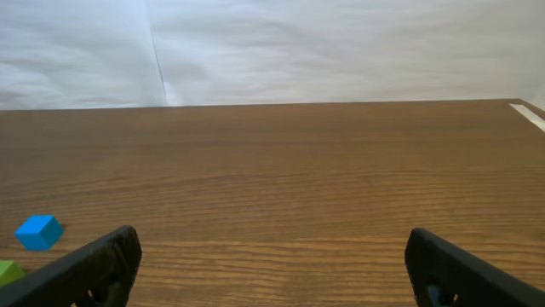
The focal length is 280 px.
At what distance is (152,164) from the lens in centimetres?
44.1

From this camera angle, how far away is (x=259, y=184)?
0.39 meters

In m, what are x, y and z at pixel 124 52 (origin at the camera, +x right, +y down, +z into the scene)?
(-0.299, -0.212, 0.566)

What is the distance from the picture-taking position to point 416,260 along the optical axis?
90mm

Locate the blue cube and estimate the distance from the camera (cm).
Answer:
(38, 230), 29.7 cm

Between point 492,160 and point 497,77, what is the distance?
11.52 inches

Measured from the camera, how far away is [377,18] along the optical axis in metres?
0.54

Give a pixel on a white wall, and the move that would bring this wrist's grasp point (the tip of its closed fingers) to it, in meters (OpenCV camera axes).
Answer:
[341,51], offset (0.145, -0.245, 0.471)

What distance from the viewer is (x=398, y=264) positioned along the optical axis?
28.1 cm

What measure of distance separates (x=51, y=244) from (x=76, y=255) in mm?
309

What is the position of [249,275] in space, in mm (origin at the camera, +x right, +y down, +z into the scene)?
(-21, 118, 275)

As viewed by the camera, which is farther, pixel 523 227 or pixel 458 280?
pixel 523 227

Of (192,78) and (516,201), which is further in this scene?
(192,78)

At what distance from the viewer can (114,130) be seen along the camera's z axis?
0.54 m

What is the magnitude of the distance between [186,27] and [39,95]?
37.7 cm

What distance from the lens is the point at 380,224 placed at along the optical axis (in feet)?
1.07

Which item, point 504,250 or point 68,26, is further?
point 68,26

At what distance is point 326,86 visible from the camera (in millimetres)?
611

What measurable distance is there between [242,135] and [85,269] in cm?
44.5
